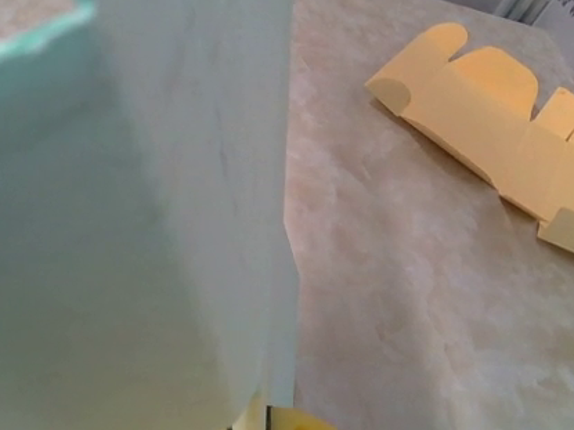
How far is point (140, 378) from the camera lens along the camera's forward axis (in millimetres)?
50

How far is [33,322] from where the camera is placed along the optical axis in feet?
0.142

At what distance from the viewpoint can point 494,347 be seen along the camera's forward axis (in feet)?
1.139

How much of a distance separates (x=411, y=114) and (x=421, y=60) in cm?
9.8

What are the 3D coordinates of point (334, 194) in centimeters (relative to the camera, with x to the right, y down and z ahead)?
(3.3, -1.4, 38.9)

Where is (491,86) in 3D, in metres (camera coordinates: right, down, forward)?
(0.202, -0.127, 0.559)

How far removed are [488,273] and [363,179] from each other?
111 millimetres

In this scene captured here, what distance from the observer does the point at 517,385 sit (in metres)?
0.334

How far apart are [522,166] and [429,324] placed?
226 mm

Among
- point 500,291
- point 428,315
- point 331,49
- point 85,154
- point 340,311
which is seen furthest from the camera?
point 331,49

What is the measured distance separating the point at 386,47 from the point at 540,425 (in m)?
0.381

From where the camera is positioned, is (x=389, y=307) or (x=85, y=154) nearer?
(x=85, y=154)

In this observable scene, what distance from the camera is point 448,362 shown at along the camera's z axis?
0.326 m

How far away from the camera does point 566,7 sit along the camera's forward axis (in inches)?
28.11

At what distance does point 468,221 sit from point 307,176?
13.0 centimetres

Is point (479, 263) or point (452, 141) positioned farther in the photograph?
point (452, 141)

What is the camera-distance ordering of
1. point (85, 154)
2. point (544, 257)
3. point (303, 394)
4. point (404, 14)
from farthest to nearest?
point (404, 14) > point (544, 257) > point (303, 394) > point (85, 154)

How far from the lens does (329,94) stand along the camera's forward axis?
470 millimetres

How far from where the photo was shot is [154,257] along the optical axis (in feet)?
0.148

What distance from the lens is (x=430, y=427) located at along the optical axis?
0.293 meters

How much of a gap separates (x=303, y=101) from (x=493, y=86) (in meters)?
0.222

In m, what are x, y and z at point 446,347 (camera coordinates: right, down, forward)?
(0.096, 0.081, 0.333)

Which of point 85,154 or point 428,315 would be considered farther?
point 428,315
